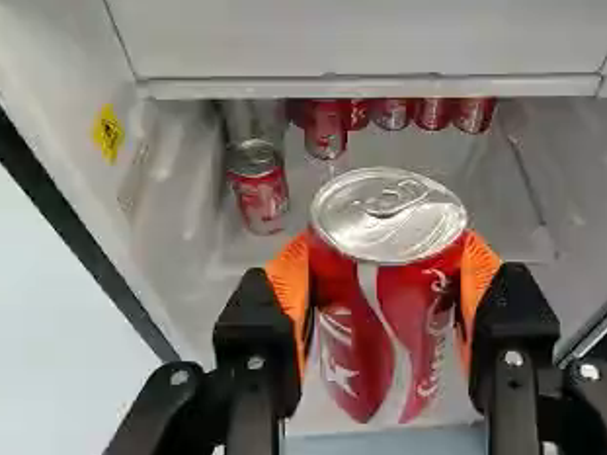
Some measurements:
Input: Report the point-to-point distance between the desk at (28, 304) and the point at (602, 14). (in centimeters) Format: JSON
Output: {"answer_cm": null}
Input: Say the depth of the point at (207, 297). (in centimeters) Format: JSON
Output: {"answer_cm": 52.6}
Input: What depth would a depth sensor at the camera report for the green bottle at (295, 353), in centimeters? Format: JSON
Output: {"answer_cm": null}
Input: Give a pixel on a spare can, and its distance along the optical axis in centimeters. Format: JSON
Output: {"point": [258, 190], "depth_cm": 48.2}
Input: Point to a drink can. Format: JSON
Output: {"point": [385, 344]}
Input: nearer the camera? the point at (358, 403) or the point at (88, 63)
Format: JSON
Output: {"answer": "point at (358, 403)"}
